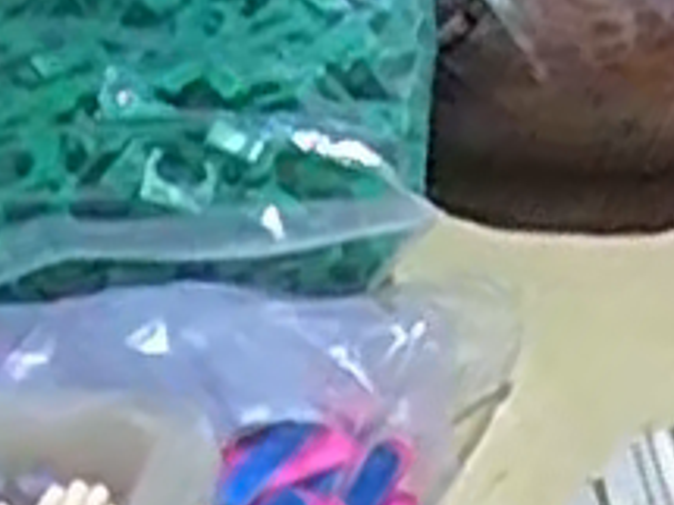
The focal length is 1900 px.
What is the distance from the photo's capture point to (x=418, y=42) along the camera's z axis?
2.492 feet

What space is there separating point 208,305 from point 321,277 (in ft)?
0.178

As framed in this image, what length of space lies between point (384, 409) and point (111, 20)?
275 mm

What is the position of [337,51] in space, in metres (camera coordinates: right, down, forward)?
(0.000, -0.077, 0.729)

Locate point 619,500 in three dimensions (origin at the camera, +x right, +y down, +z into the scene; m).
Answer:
(0.093, 0.081, 0.621)

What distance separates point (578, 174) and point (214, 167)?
210 millimetres

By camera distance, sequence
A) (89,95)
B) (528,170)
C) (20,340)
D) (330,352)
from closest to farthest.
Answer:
1. (330,352)
2. (20,340)
3. (89,95)
4. (528,170)

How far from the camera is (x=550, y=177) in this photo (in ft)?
2.698

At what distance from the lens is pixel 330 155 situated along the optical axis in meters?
0.638

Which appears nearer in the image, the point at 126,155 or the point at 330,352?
the point at 330,352

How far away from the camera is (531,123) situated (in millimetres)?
812

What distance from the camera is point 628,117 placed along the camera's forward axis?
31.26 inches

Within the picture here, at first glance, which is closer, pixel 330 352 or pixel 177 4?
pixel 330 352

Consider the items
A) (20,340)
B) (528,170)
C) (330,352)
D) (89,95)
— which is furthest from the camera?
(528,170)

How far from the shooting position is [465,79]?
81.9 centimetres

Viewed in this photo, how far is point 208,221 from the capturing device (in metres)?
0.645

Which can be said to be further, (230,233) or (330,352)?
(230,233)

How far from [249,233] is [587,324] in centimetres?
16.4

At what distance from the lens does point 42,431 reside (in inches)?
17.85

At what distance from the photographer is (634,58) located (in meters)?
0.782

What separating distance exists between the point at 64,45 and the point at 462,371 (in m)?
0.209

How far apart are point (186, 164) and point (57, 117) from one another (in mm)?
67

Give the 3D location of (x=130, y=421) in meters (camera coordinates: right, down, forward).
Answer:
(-0.048, 0.039, 0.446)
